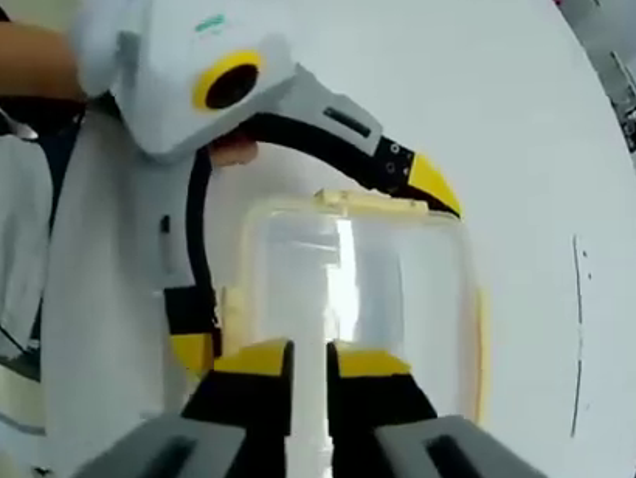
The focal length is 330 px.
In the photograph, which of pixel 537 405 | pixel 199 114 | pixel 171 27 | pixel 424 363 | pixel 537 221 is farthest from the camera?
pixel 537 221

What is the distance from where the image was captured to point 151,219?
0.435 feet

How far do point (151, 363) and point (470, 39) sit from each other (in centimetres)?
54.2

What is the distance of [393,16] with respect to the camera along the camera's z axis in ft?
1.079

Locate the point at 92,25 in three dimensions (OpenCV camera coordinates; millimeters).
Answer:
(-73, -66, 69)

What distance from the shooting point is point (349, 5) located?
0.306 meters

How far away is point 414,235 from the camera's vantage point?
0.854 feet

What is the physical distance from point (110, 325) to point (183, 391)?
0.062 metres

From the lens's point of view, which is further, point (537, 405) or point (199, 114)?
point (537, 405)

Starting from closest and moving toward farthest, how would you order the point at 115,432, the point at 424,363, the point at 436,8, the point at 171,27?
the point at 171,27 < the point at 115,432 < the point at 424,363 < the point at 436,8

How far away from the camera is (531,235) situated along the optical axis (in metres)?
0.320

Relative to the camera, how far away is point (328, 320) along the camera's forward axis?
0.221m

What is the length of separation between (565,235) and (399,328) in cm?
30.5

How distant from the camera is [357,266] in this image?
23.7 centimetres

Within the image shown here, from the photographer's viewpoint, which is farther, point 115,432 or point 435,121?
point 435,121

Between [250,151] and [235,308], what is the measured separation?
0.101m

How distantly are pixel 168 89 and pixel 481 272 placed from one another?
0.290 m

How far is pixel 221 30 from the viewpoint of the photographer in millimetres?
81

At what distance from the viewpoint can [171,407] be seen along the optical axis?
173 mm

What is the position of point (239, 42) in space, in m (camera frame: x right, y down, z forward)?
(-0.024, -0.060, 0.085)

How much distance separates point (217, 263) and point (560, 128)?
569mm

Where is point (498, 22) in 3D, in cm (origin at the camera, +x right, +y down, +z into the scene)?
(35.6, -40.0, 45.2)

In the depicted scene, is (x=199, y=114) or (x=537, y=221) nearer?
(x=199, y=114)
